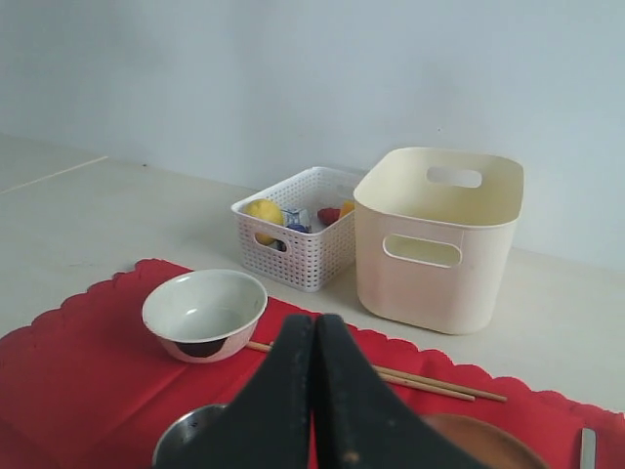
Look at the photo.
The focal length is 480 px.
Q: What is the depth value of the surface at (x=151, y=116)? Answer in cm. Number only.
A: 101.1
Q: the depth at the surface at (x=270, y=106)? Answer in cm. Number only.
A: 84.9
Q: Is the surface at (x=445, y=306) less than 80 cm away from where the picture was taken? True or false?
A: True.
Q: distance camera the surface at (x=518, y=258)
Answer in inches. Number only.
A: 27.4
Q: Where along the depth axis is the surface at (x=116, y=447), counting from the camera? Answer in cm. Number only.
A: 40.4
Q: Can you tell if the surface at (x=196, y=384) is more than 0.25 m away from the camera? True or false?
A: True.
